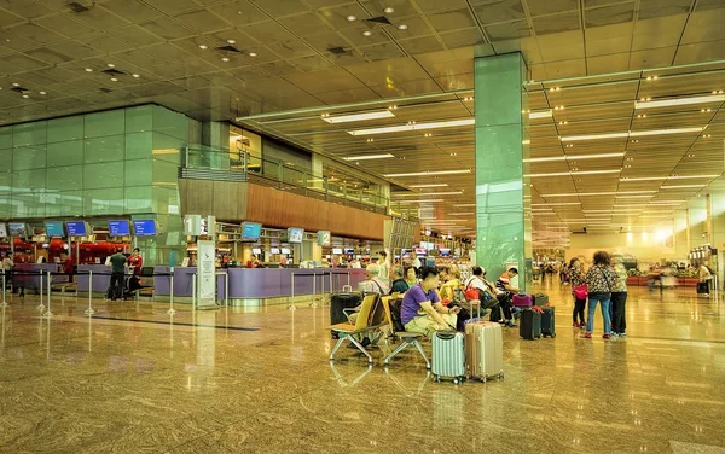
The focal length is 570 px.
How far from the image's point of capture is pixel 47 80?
14.3 metres

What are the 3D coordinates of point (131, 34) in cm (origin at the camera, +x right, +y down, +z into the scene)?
(-456, -380, 1117)

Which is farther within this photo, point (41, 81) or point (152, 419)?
point (41, 81)

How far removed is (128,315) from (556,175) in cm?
1979

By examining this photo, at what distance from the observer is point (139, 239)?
17328 mm

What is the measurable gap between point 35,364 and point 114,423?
3036 millimetres

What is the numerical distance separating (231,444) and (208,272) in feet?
34.9

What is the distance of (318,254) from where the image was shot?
2255 cm

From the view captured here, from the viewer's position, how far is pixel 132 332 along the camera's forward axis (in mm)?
9445

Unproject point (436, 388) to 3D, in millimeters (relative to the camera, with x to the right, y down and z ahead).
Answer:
(720, 1563, 5492)

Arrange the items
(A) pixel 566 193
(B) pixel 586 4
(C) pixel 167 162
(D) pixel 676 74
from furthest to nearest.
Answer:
(A) pixel 566 193
(C) pixel 167 162
(D) pixel 676 74
(B) pixel 586 4

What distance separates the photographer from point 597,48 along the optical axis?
37.8ft

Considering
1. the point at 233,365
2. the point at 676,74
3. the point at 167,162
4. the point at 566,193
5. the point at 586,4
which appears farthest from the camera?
the point at 566,193

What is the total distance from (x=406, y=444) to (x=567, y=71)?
36.8ft

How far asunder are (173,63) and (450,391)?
10511 mm

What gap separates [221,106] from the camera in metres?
16.5

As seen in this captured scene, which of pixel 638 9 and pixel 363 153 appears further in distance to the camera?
pixel 363 153

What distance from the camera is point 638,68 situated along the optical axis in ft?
41.7

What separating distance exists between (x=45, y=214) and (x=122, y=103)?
5.14 m

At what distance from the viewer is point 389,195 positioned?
31719 millimetres

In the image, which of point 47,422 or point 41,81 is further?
point 41,81

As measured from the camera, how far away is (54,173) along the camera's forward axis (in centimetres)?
1853

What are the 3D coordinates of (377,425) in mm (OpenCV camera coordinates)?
(112, 1475, 4207)
